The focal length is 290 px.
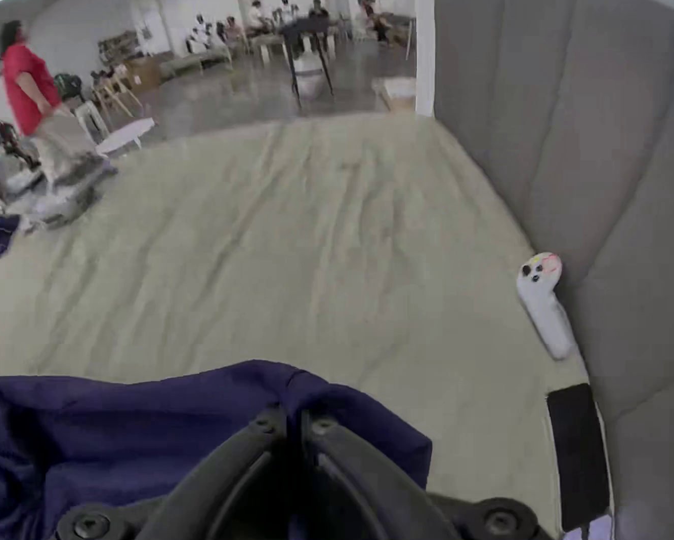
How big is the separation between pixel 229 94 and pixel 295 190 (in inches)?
143.12

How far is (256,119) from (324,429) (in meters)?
2.627

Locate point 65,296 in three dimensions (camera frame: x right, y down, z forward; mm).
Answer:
(-472, 43, 349)

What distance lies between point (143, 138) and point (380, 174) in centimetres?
118.3

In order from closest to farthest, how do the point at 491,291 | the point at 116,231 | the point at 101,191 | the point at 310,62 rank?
the point at 491,291 → the point at 116,231 → the point at 101,191 → the point at 310,62

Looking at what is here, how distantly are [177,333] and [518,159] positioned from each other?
54.2cm

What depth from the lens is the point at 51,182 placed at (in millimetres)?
472

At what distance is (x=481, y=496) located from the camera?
18.7 centimetres

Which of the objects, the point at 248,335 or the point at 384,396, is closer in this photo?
the point at 384,396

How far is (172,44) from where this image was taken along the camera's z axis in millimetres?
4698

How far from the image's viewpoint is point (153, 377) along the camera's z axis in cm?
26.9

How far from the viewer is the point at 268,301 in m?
0.336

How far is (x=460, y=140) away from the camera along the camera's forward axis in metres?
0.575

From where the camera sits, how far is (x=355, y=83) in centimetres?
286.1

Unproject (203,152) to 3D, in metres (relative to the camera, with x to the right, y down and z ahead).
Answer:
(-0.331, -0.306, 0.643)

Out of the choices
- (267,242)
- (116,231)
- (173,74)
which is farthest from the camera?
(173,74)

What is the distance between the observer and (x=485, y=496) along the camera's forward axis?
187mm

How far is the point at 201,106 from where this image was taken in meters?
2.930

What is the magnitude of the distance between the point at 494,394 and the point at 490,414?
2.1 cm

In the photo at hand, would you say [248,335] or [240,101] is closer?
[248,335]

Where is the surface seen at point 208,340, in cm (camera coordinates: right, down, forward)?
(-14.7, 8.2, 30.2)

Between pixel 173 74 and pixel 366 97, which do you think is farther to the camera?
pixel 173 74

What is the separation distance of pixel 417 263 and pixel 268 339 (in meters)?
0.207
